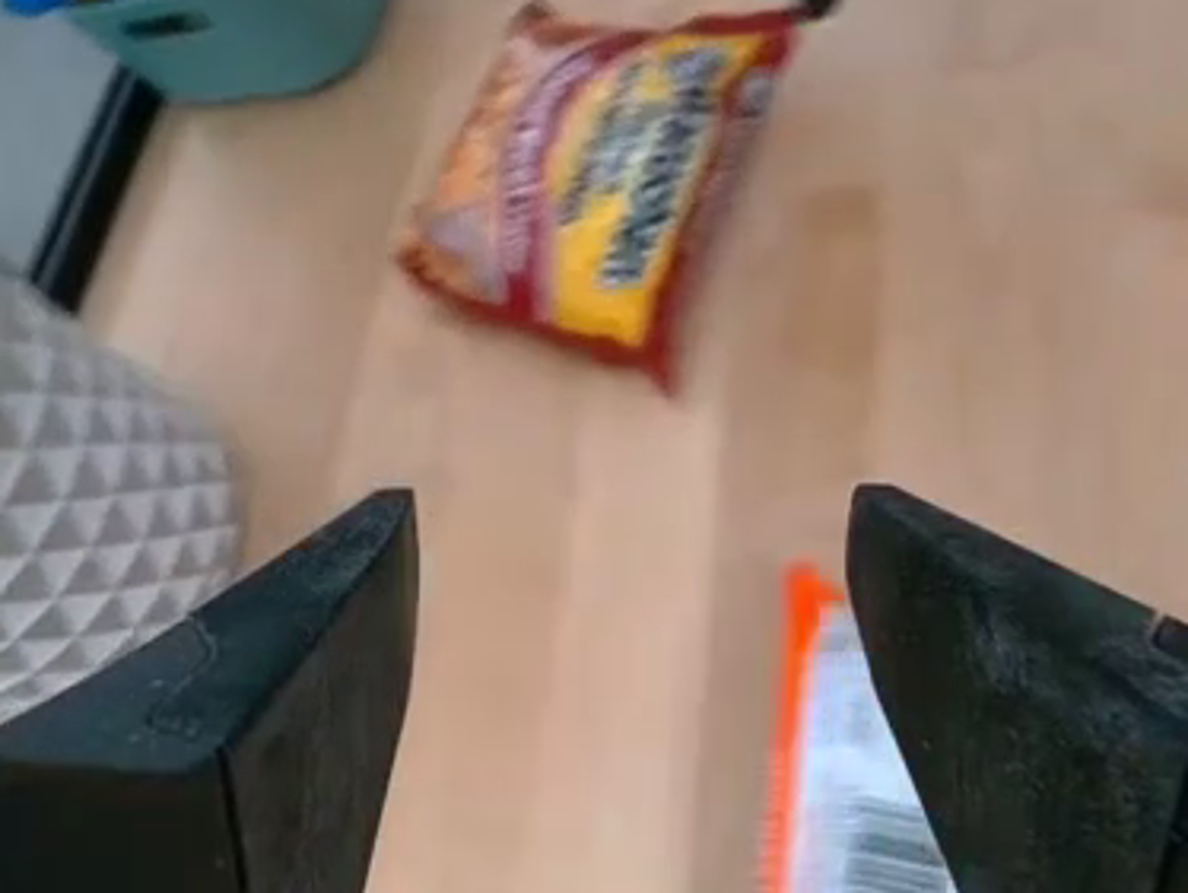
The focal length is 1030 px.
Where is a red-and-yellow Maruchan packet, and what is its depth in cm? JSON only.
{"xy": [563, 217], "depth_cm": 33.9}
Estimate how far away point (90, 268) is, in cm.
47.1
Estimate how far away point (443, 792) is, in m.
0.30
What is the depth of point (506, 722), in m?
0.31
